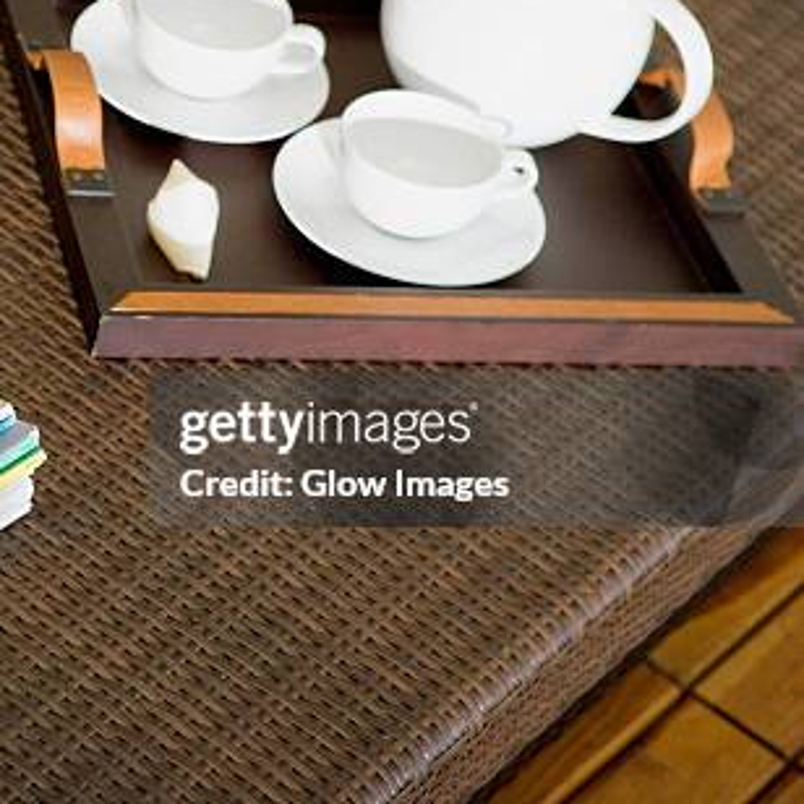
Query: The white teacup at column 426, row 163 — depth, in m?
Result: It's roughly 1.76 meters from the lens.
Query: The spot at pixel column 238, row 445 — depth, in m?
Result: It's roughly 1.68 meters from the lens.
Query: The white teapot at column 528, row 3 — depth, in m?
Result: It's roughly 1.77 meters from the lens.
Query: The white saucer at column 390, row 251 — depth, in m?
Result: It's roughly 1.74 meters from the lens.
Query: The spot at pixel column 173, row 14 — depth, in m?
Result: It's roughly 1.83 meters from the lens.
Query: The spot at pixel column 659, row 338 — depth, in m?
Result: It's roughly 1.74 meters from the lens.
